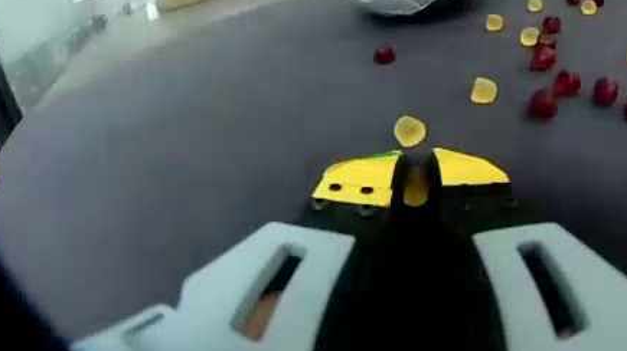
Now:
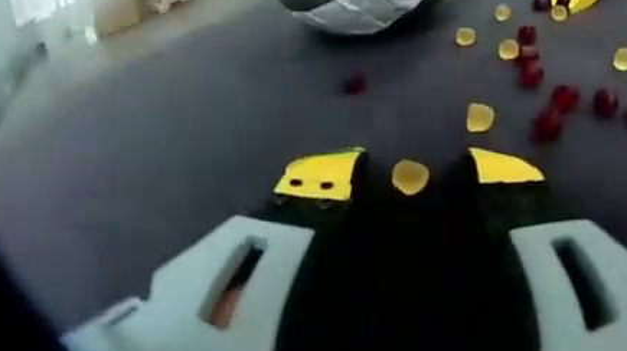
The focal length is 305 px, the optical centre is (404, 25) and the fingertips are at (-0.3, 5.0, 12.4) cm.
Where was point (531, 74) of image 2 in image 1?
[542, 59]
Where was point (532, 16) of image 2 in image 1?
[563, 9]
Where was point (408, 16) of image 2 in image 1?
[443, 0]
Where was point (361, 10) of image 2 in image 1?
out of view
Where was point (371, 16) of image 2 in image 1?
out of view
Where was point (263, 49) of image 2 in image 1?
[312, 26]
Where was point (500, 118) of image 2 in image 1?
[503, 95]
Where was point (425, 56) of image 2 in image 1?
[454, 38]
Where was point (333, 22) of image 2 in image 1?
[375, 1]
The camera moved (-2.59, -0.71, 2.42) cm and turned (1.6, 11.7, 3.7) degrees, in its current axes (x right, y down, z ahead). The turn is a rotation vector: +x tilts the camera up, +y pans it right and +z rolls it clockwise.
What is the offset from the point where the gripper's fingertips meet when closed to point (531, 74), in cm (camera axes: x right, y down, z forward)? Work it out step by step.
Match in image 1: (542, 59)
Lens distortion: small
Corrected for the turn = (542, 59) rotated by (-1.6, -11.7, -3.7) degrees = (475, 59)
Disparity in x = 475 - 531 = -56 px
Pixels from centre = 475 - 404 = 71 px
Depth = (focal length · move right - pixels from centre · move ahead) / disparity = (305 · (-2.59) - 71 · 2.42) / (-56) = (-789.95 - 171.82) / (-56) = -961.77 / (-56) = 17.2 cm
Right of the camera ≈ 7.6 cm
Down from the camera ≈ 3.0 cm
From the fingertips = (right, down, depth) - fingertips = (7.6, 3.0, 17.2) - (-0.3, 5.0, 12.4) = (7.9, -2.0, 4.8) cm
Between the fingers? no
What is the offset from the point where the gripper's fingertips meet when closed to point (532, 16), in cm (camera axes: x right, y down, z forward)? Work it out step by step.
Match in image 1: (563, 9)
Lens distortion: too large to triangulate
Depth by eye ≈ 27.8 cm
Right of the camera ≈ 12.4 cm
Down from the camera ≈ -0.9 cm
From the fingertips = (right, down, depth) - fingertips = (12.4, -0.9, 27.8) - (-0.3, 5.0, 12.4) = (12.7, -5.9, 15.4) cm
Between the fingers? no
